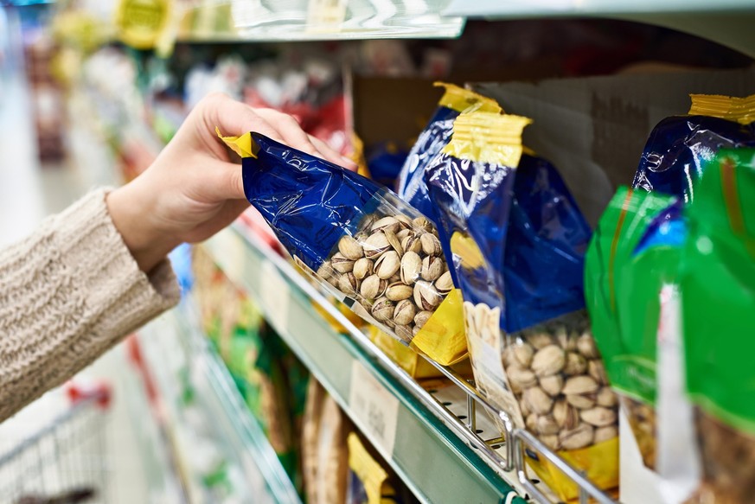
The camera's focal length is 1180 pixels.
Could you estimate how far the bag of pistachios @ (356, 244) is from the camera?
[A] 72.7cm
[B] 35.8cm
[A] 72.7cm
